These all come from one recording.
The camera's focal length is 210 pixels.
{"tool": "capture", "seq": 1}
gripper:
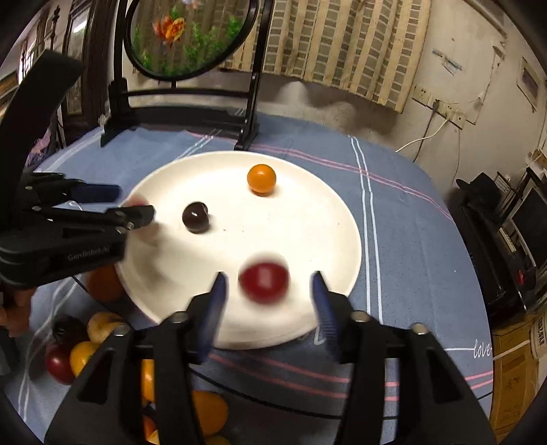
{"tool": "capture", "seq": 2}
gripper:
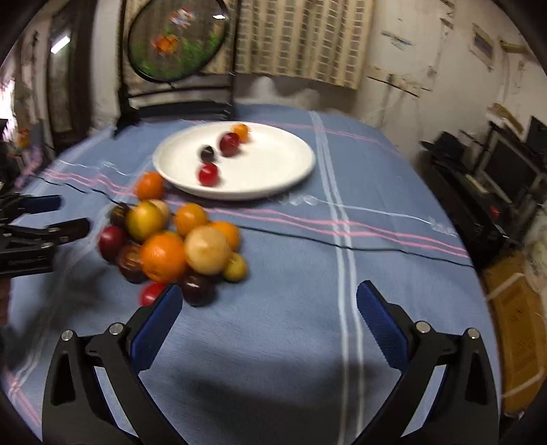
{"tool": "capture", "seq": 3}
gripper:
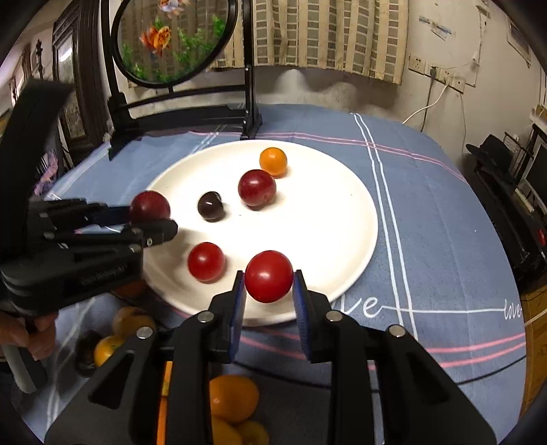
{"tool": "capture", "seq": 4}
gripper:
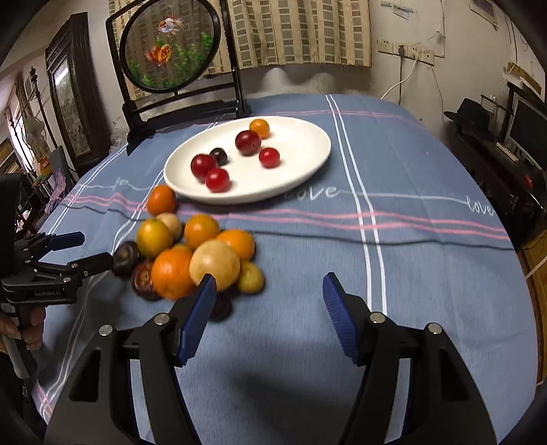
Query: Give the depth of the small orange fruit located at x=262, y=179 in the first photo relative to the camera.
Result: The camera is 255mm from the small orange fruit located at x=262, y=179 in the first photo.
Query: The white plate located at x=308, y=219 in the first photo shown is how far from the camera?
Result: Estimated at 248mm.
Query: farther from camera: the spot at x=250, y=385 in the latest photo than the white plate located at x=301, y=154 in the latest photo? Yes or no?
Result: no
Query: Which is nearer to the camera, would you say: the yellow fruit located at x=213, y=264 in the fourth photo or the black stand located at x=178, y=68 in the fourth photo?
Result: Pretty sure it's the yellow fruit.
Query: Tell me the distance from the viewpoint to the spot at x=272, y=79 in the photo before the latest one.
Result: That's 831mm.
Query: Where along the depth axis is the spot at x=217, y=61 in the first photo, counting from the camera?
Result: 283mm, roughly.
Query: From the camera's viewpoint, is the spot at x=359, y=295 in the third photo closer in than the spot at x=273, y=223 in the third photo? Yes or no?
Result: yes
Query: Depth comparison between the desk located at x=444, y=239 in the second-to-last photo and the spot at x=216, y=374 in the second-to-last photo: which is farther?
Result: The desk located at x=444, y=239 in the second-to-last photo is the farther one.
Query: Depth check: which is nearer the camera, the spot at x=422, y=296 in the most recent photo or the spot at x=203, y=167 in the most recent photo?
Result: The nearer one is the spot at x=422, y=296 in the most recent photo.
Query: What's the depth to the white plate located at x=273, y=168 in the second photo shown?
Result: It's 325mm away.
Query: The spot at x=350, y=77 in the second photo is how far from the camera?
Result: 763mm.
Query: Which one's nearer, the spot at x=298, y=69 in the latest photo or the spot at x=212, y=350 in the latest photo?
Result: The spot at x=212, y=350 in the latest photo is closer to the camera.
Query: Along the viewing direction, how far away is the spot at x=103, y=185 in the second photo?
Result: The camera is 255mm from the spot at x=103, y=185 in the second photo.
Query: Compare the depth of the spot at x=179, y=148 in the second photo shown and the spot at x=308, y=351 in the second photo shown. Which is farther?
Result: That would be the spot at x=179, y=148 in the second photo shown.
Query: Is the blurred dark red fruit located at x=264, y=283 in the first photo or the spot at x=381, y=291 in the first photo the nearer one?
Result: The blurred dark red fruit located at x=264, y=283 in the first photo is the nearer one.
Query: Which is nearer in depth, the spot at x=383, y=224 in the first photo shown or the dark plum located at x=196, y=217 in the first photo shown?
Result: Going with the dark plum located at x=196, y=217 in the first photo shown.
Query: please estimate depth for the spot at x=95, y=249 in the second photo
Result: The camera is 187mm from the spot at x=95, y=249 in the second photo.
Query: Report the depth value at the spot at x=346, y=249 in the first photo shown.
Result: It's 203mm away.
